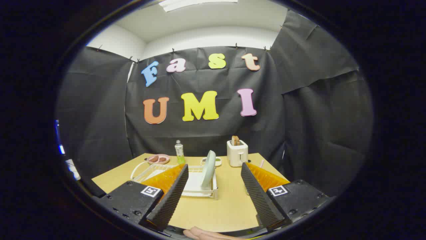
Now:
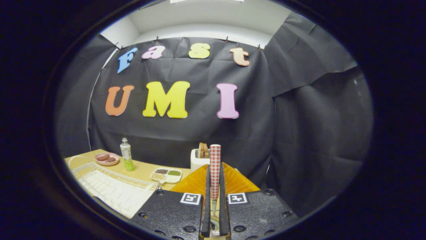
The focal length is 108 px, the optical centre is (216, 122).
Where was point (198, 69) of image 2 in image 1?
[220, 78]
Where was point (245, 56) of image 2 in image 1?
[255, 60]
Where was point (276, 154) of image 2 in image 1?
[289, 141]
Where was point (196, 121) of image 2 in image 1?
[225, 120]
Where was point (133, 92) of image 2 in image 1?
[169, 102]
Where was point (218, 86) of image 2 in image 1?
[238, 91]
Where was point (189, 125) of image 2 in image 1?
[221, 124]
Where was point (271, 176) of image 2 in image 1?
[286, 158]
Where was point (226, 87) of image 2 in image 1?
[244, 92]
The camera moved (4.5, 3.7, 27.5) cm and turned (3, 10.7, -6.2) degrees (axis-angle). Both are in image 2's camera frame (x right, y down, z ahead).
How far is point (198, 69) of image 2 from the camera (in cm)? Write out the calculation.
Same point in image 1: (220, 78)
Lens distortion: too large to triangulate
Depth ≈ 77.2 cm
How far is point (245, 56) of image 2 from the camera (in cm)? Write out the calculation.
Same point in image 1: (255, 60)
Lens distortion: too large to triangulate
Depth ≈ 85.8 cm
